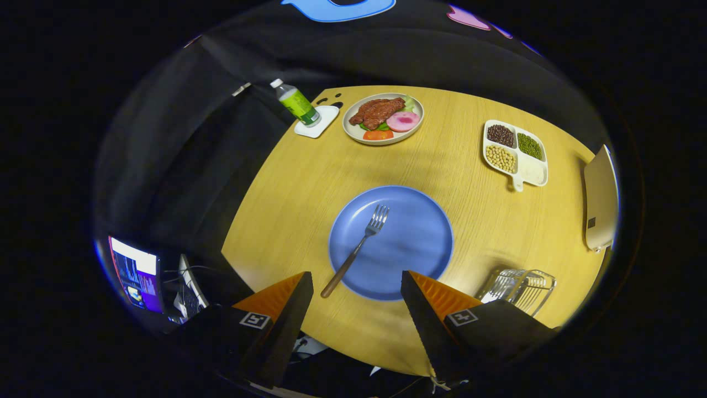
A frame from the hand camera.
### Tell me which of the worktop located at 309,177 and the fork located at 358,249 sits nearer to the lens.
fork

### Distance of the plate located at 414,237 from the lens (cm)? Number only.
27.2

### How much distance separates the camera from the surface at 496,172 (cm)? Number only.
26.5

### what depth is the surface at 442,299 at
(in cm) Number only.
8.8

